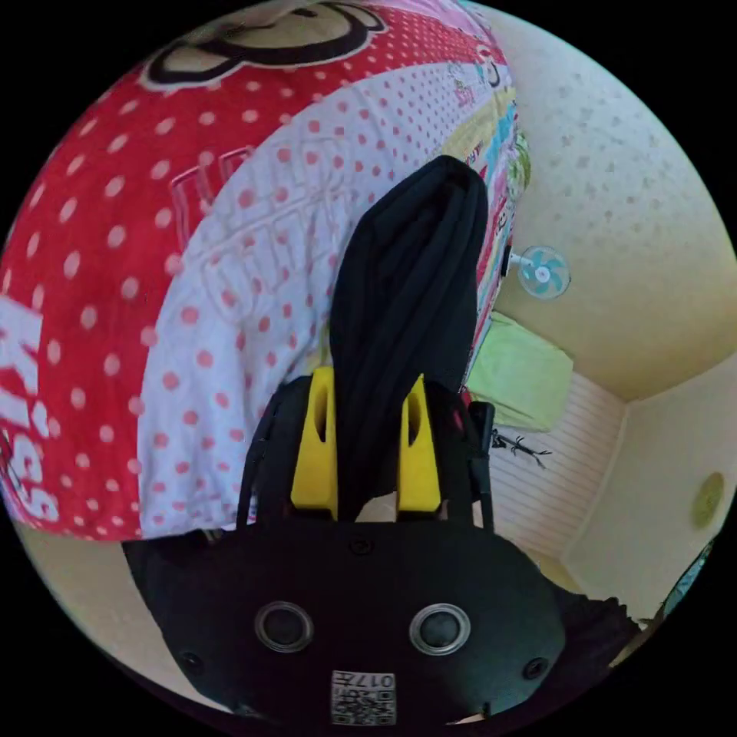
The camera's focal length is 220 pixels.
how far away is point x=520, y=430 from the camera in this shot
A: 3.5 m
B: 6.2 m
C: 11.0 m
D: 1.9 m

D

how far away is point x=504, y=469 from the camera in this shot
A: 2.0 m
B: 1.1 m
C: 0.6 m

A

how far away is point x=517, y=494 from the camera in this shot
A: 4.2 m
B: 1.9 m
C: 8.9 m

B

